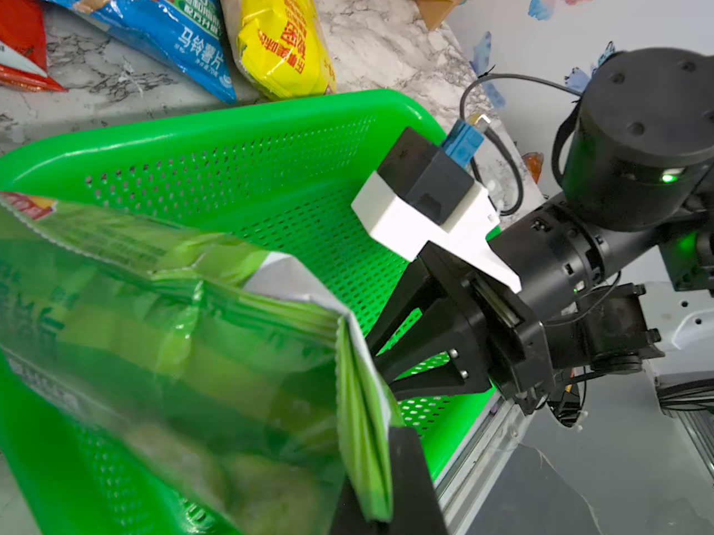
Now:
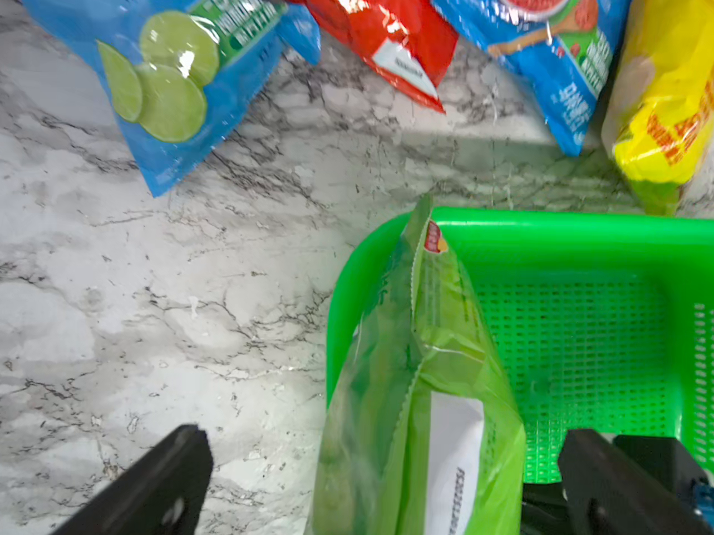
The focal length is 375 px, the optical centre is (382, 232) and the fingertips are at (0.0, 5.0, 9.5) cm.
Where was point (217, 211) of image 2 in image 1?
out of view
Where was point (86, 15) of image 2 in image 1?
out of view
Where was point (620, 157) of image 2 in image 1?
[256, 73]
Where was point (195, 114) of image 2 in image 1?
out of view
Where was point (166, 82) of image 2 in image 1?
out of view
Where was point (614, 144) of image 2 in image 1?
[244, 63]
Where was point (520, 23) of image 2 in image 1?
out of view
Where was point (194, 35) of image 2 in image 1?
out of view
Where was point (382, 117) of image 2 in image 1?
out of view
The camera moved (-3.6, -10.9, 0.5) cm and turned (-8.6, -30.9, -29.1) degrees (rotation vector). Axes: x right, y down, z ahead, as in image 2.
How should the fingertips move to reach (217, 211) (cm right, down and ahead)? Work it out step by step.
In image 1: out of view, so can't triangulate
Depth by eye ≈ 28.2 cm
Right of the camera = (x − centre x) × depth / focal length = (217 − 382) × 28.2 / 375 = -12.4 cm
Down from the camera = (y − centre y) × depth / focal length = (211 − 232) × 28.2 / 375 = -1.6 cm
From the fingertips = (right, down, depth) − fingertips = (-12.4, -1.6, 28.2) − (0.0, 5.0, 9.5) = (-12.4, -6.6, 18.7) cm
Would closing now pinch that exact spot? no
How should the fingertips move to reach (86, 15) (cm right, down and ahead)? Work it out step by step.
In image 1: out of view, so can't triangulate
Depth by eye ≈ 20.1 cm
Right of the camera ≈ -15.9 cm
Down from the camera ≈ -11.0 cm
From the fingertips = (right, down, depth) − fingertips = (-15.9, -11.0, 20.1) − (0.0, 5.0, 9.5) = (-15.9, -16.0, 10.6) cm
Would closing now pinch that exact spot? no
